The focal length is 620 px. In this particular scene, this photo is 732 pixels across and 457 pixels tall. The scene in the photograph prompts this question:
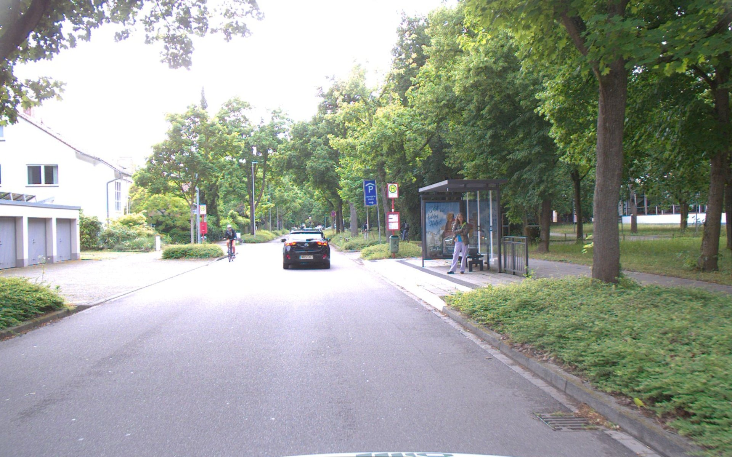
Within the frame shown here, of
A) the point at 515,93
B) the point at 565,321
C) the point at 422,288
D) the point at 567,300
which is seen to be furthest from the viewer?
the point at 515,93

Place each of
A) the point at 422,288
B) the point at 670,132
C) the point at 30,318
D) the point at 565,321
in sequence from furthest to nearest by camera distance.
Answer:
the point at 670,132 > the point at 422,288 > the point at 30,318 > the point at 565,321

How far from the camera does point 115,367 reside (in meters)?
7.03

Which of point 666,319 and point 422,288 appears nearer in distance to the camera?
point 666,319

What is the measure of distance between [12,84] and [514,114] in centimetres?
1857

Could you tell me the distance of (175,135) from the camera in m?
34.8

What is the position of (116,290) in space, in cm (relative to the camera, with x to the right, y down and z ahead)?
(-686, 169, 1653)

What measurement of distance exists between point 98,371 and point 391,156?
22036 millimetres

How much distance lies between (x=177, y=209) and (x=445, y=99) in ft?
138

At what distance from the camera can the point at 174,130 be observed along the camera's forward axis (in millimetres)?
32624

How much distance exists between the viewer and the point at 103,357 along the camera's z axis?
24.7ft

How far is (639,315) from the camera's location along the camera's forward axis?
6161mm

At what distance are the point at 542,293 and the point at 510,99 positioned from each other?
18.5 meters

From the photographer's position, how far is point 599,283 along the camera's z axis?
8530mm

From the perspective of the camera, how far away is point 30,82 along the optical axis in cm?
1244

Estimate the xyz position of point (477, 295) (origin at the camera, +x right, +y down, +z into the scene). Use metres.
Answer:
(1.87, 1.19, 10.89)

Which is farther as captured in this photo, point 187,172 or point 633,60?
point 187,172

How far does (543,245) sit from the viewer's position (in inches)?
1014

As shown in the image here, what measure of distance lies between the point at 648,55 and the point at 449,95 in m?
19.3

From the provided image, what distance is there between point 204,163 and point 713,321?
29862 millimetres

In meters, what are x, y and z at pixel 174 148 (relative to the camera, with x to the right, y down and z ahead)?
(-10.88, -4.02, 33.95)

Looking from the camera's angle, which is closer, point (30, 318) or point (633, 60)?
point (633, 60)

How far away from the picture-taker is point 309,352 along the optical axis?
7618 mm
